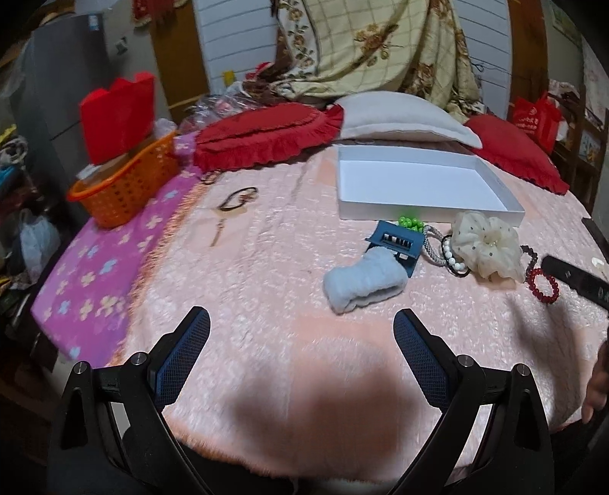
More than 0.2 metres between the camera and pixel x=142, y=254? Yes
